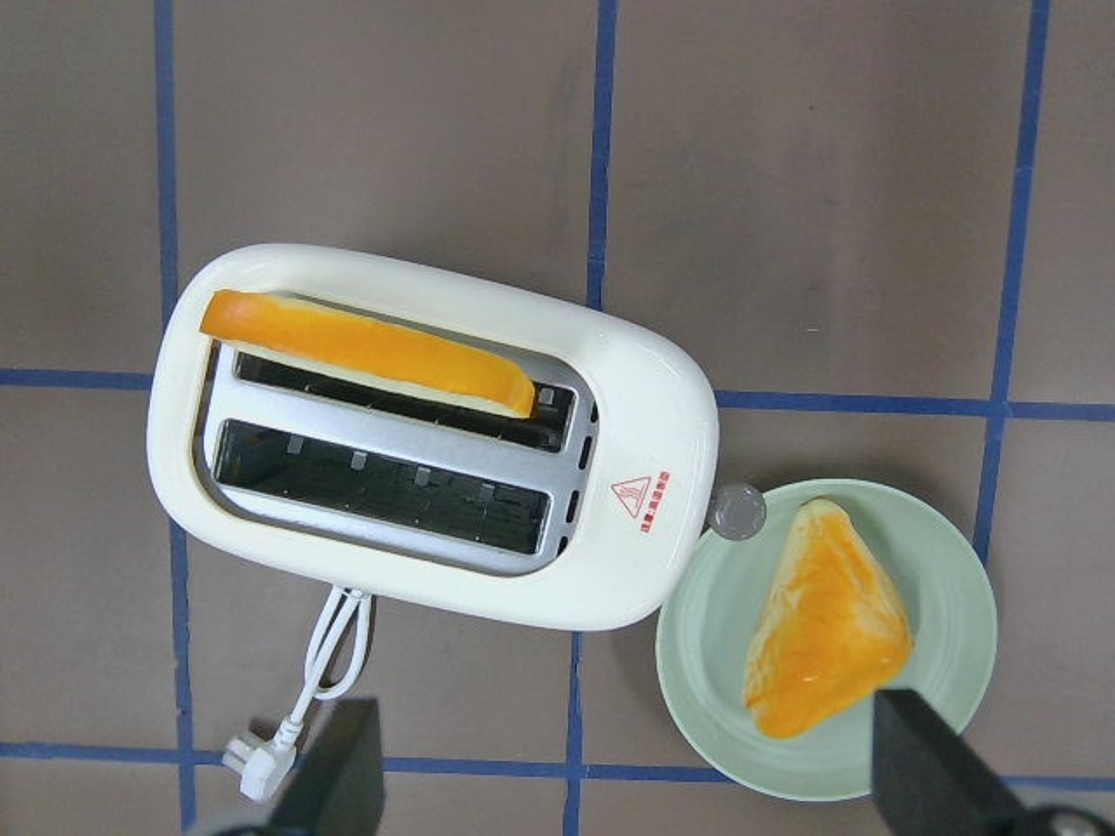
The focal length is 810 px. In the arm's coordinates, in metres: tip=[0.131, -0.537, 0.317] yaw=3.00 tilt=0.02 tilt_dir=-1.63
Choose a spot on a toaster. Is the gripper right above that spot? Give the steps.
Toaster: pixel (554, 518)
Going straight down, the gripper lands at: (593, 529)
Gap right in the picture: about -0.015 m
Gap up in the picture: about 0.004 m
Picture right, in the arm's axes = (cos(yaw), sin(yaw)) = (cos(3.00), sin(3.00)) = (-0.990, 0.141)
Picture up, in the arm's axes = (-sin(yaw), cos(yaw)) = (-0.141, -0.990)
Move = gap right * picture right + gap up * picture up = -0.015 * (-0.990, 0.141) + 0.004 * (-0.141, -0.990) = (0.014, -0.006) m
Target = tip + move = (0.131, -0.537) + (0.014, -0.006) = (0.145, -0.543) m
Distance to move = sqrt(0.014^2 + (-0.006)^2) = 0.015 m
Lined up (within 0.02 m)? 0.015 < 0.02, so yes
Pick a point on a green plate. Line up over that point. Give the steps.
Green plate: pixel (706, 622)
Going straight down, the gripper lands at: (593, 529)
Gap right in the picture: about 0.073 m
Gap up in the picture: about -0.098 m
Picture right, in the arm's axes = (cos(yaw), sin(yaw)) = (cos(3.00), sin(3.00)) = (-0.990, 0.141)
Picture up, in the arm's axes = (-sin(yaw), cos(yaw)) = (-0.141, -0.990)
Move = gap right * picture right + gap up * picture up = 0.073 * (-0.990, 0.141) + (-0.098) * (-0.141, -0.990) = (-0.058, 0.107) m
Target = tip + move = (0.131, -0.537) + (-0.058, 0.107) = (0.073, -0.430) m
Distance to move = sqrt((-0.058)^2 + 0.107^2) = 0.122 m
Lined up before the move (within 0.02 m)? 0.122 >= 0.02, so no
